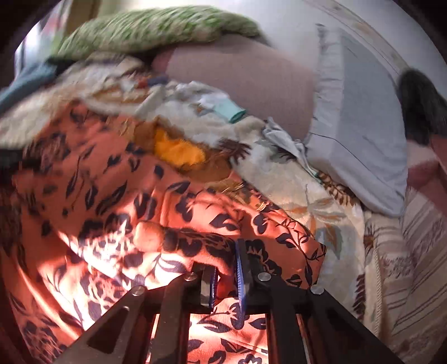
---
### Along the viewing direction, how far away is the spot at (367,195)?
0.283 meters

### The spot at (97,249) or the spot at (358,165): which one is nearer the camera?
the spot at (97,249)

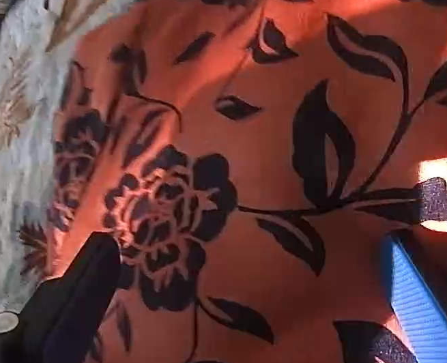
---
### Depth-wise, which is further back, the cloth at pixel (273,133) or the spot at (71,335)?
the cloth at pixel (273,133)

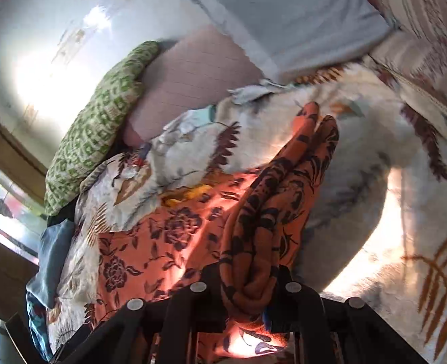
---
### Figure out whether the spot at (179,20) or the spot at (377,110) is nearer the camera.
the spot at (377,110)

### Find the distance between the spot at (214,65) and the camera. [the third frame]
0.489 meters

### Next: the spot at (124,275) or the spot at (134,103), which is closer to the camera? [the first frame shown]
the spot at (124,275)

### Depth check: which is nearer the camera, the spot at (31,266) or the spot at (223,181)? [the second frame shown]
the spot at (223,181)

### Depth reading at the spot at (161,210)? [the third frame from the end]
0.133 meters

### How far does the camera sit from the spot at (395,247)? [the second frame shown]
0.097 meters

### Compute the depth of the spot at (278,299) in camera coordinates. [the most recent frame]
0.073 meters

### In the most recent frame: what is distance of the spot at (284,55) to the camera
0.338 meters

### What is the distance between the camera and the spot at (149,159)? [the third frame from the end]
0.154 meters

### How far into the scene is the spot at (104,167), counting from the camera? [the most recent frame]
0.643 meters

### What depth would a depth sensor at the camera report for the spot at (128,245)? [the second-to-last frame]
0.175 meters

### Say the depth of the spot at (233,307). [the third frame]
0.069 meters

